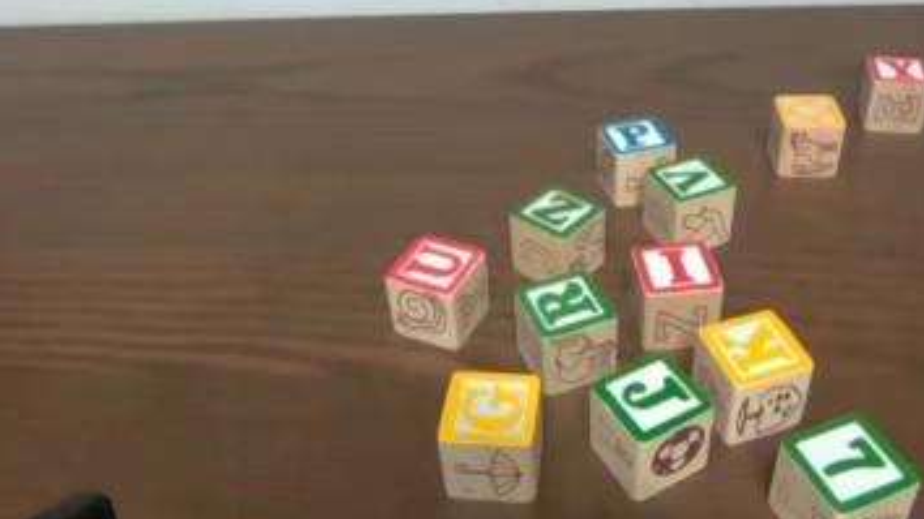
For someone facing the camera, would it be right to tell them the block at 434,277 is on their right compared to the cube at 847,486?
yes

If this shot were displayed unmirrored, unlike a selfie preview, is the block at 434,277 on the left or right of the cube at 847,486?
left

